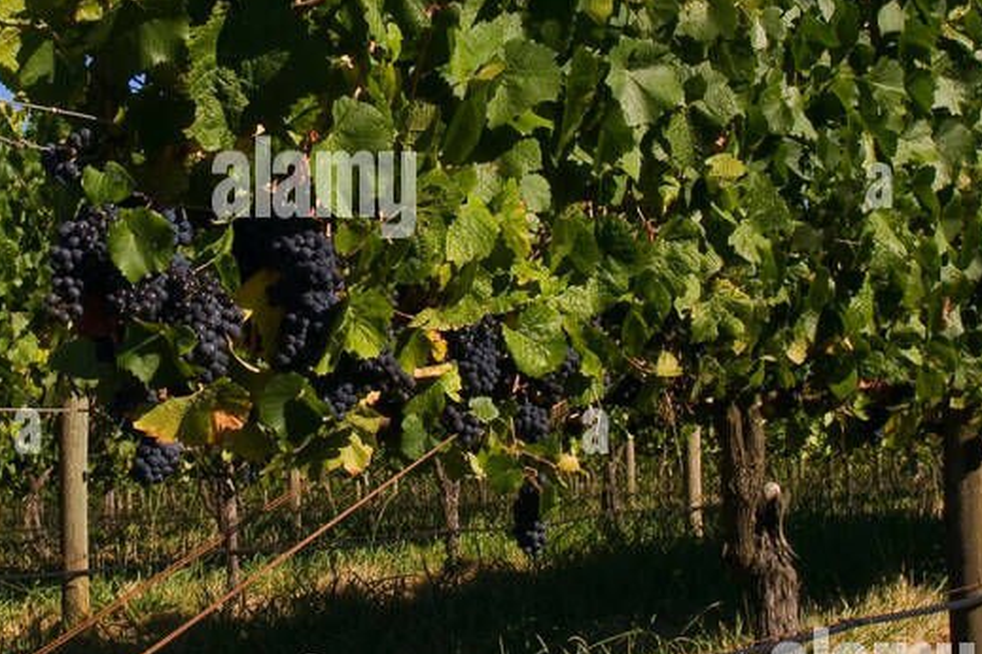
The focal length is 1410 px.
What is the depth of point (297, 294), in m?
2.648
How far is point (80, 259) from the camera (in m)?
2.656
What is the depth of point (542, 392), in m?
3.281
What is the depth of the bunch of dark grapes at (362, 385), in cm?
282.2
